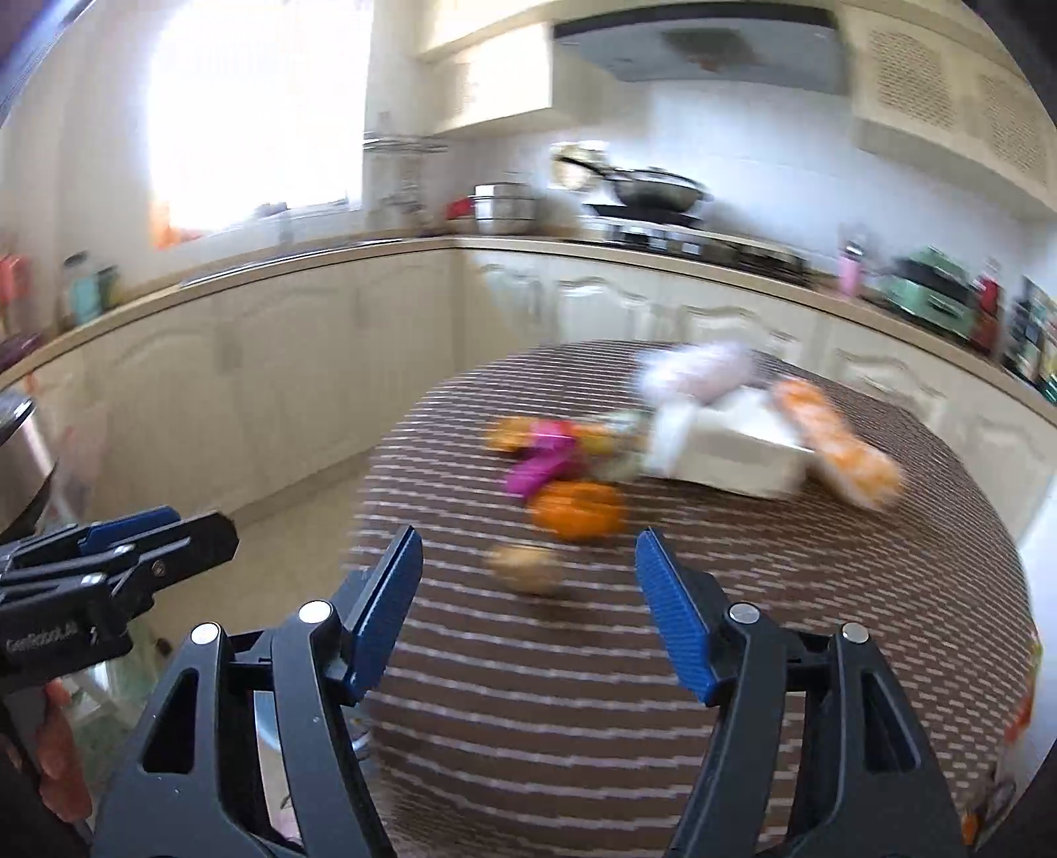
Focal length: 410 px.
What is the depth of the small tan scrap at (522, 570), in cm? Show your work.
Actual size: about 2.0 cm
Opposite edges: (520, 592), (526, 545)
Apparent size = sqrt((526 - 520)^2 + (592 - 545)^2) = 47 px
Depth = focal length * actual size / apparent size = 410 * 2.0 / 47 = 17.4 cm
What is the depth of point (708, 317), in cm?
87.4
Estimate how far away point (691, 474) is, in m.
0.211
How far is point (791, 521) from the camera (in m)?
0.196
